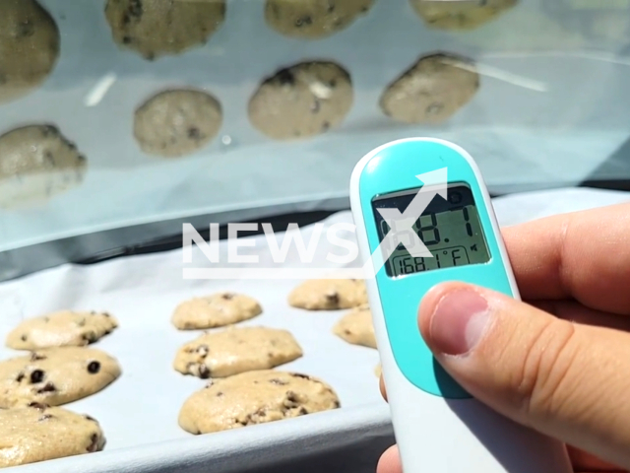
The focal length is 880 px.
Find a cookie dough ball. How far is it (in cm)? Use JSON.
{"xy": [254, 400], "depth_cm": 32.6}
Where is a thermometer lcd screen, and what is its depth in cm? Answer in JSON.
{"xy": [435, 232], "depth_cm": 23.6}
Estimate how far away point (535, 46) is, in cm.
45.6
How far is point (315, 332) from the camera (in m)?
0.398
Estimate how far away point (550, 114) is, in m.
0.485
